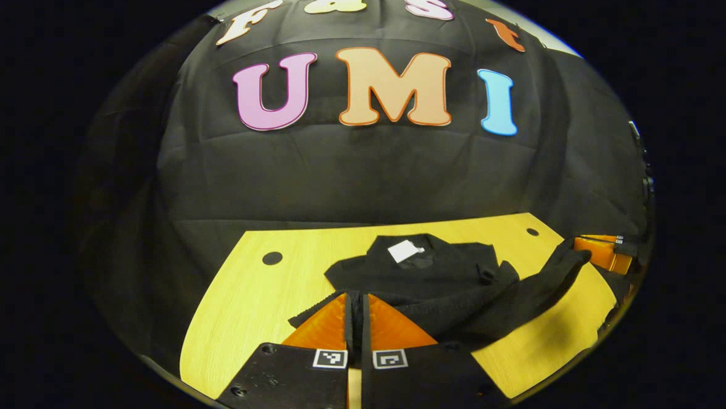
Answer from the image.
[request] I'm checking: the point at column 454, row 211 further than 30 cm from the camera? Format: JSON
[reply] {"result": true}
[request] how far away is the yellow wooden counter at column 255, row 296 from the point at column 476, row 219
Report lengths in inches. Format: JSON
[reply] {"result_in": 27.4}
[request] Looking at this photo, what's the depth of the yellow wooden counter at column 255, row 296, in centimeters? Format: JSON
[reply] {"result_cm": 30.2}
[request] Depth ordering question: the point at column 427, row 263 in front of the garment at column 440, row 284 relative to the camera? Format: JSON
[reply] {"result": false}
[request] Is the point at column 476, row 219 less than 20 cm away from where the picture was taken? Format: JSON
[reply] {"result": false}
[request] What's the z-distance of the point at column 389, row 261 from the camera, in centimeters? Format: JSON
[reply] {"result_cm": 42.0}
